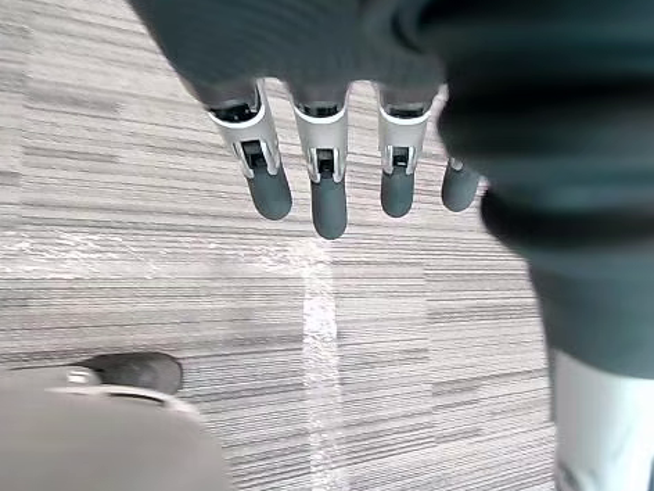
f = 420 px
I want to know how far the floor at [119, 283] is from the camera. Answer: The depth is 0.513 m.
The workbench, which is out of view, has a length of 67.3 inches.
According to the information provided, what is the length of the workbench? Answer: The workbench is 67.3 inches long.
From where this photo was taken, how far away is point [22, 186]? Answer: Maybe 0.503 m.
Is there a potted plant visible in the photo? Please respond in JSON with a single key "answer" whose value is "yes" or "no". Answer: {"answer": "no"}
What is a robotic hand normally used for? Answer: A robotic hand is normally used for grasping and manipulating objects.
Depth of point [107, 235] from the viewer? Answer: That's 0.519 m.
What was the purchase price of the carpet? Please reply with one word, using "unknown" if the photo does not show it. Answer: Unknown
